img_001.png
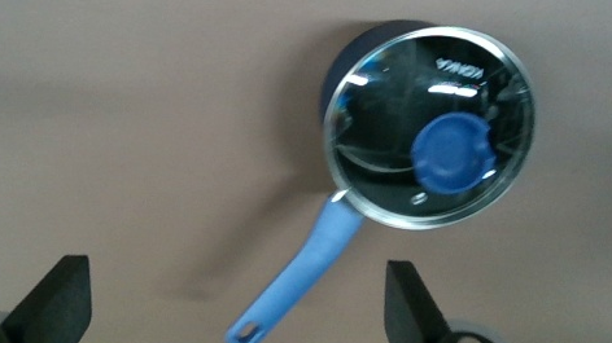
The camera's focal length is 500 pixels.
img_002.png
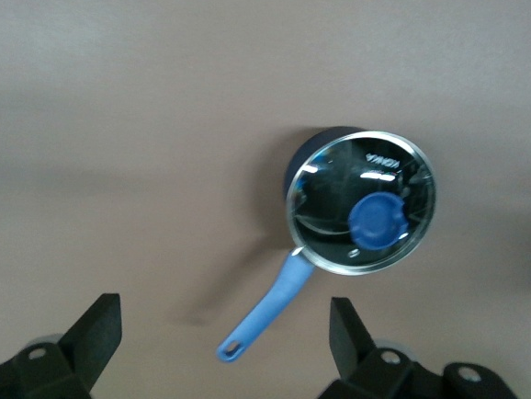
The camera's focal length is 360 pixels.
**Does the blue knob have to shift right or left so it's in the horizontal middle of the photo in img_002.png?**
left

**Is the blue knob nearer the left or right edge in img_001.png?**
right

